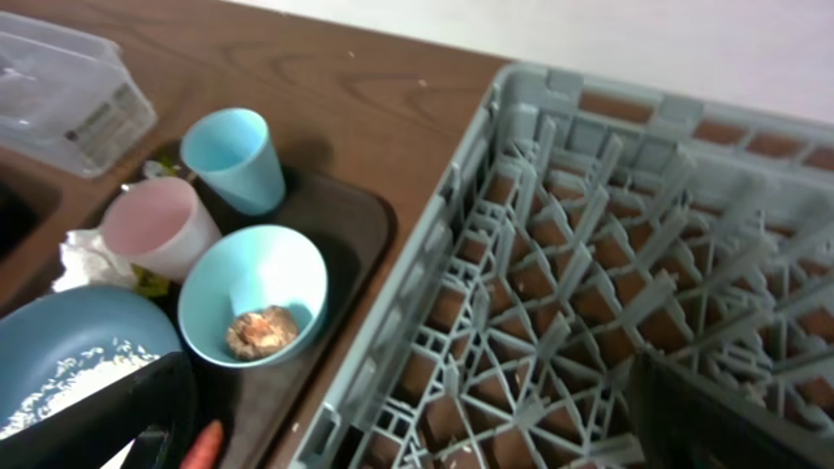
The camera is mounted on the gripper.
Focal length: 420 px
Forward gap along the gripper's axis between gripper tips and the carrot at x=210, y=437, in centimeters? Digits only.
14.8
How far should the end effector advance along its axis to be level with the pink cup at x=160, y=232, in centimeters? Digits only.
24.8
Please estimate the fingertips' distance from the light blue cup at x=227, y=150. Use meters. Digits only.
0.376
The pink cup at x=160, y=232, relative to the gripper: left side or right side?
left
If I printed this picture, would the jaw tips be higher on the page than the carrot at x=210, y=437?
yes
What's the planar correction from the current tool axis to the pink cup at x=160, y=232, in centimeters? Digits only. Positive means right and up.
(-21.3, -7.6)
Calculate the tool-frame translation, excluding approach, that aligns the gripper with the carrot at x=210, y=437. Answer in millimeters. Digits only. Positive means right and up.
(-152, -197)
